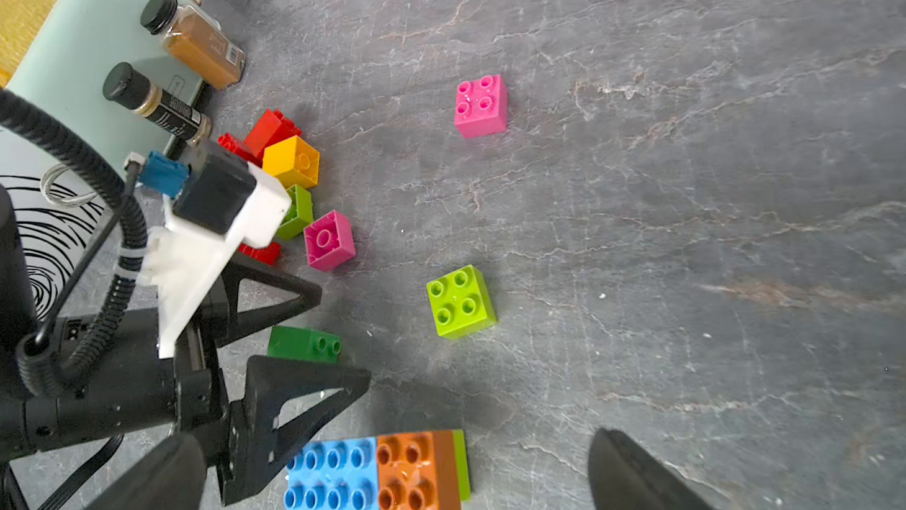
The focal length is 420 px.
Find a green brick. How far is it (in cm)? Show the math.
Pixel: (462, 308)
Endpoints: (432, 311), (488, 294)
Size in pixels = √((488 - 432)² + (311 - 294)²) = 59 px
Physical size ≈ 3.4 cm
Depth = focal length × physical size / size in pixels = 420 × 3.4 / 59 = 24.2 cm
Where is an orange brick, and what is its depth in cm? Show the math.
Pixel: (416, 458)
Endpoints: (378, 480), (457, 474)
Size in pixels = √((457 - 378)² + (480 - 474)²) = 79 px
Physical size ≈ 3.9 cm
Depth = focal length × physical size / size in pixels = 420 × 3.9 / 79 = 20.7 cm
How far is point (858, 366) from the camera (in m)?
0.169
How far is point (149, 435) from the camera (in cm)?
37.3
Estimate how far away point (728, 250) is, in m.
0.204
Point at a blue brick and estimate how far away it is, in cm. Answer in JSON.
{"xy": [334, 469], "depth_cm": 21.8}
